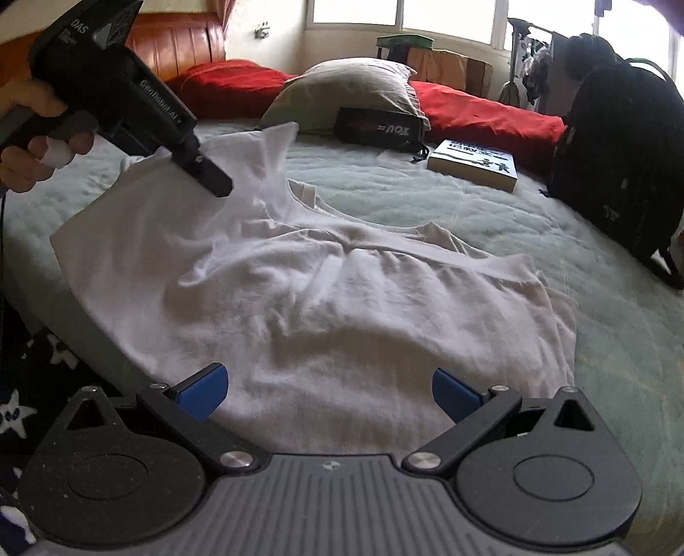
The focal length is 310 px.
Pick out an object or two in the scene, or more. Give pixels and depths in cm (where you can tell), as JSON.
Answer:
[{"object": "black backpack", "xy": [620, 163]}, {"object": "black pouch", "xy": [381, 124], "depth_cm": 65.4}, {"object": "book", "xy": [475, 165], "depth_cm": 54.8}, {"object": "bed", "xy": [599, 325], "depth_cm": 24.8}, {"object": "grey pillow", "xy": [346, 90], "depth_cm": 69.6}, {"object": "red blanket", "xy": [483, 111], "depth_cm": 78.9}]

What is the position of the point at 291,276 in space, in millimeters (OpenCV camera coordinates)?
(-30, -14, 247)

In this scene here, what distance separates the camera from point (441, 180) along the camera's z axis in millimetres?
515

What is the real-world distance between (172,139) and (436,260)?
0.757 ft

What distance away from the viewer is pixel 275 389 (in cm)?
18.7

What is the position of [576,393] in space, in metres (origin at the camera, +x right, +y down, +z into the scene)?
(0.074, 0.030, 0.071)

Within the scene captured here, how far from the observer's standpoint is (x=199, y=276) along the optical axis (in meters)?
0.239

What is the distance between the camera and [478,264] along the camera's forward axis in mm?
277

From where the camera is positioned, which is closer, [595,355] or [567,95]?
[595,355]

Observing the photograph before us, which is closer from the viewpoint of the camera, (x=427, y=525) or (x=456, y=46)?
(x=427, y=525)

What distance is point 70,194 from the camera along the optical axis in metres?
0.422

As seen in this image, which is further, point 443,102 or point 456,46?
point 456,46

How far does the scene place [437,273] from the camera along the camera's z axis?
0.868ft

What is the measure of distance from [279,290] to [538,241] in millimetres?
353

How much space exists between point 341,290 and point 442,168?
17.97 inches

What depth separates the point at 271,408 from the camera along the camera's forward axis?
0.588 feet

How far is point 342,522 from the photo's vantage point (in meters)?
0.040

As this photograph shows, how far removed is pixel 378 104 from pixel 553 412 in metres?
0.779
